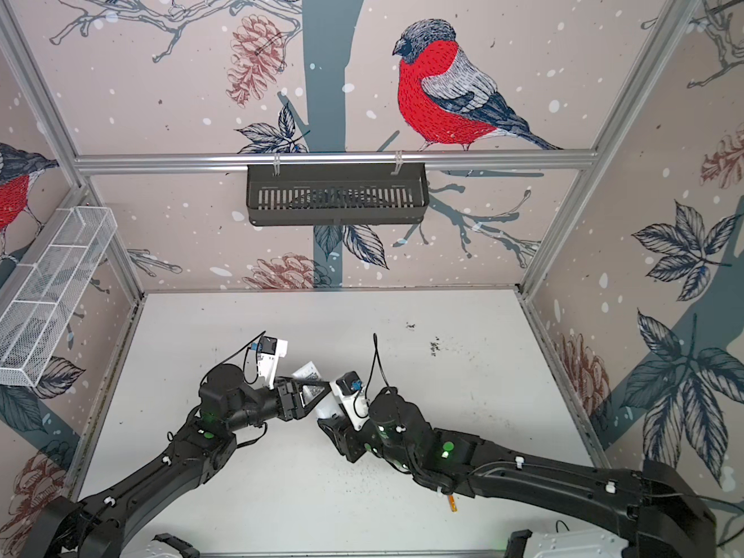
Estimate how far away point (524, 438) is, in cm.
93.3
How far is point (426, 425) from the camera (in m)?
0.601
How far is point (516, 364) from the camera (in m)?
1.066
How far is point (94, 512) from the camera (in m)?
0.449
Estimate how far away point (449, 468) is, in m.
0.559
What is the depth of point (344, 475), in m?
0.882
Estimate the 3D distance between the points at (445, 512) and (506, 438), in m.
0.240
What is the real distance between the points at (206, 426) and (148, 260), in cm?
74.1
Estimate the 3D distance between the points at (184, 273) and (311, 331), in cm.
44.2
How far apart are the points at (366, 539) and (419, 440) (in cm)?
34.1
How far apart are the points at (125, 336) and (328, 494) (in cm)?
76.4
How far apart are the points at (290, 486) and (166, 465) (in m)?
0.385
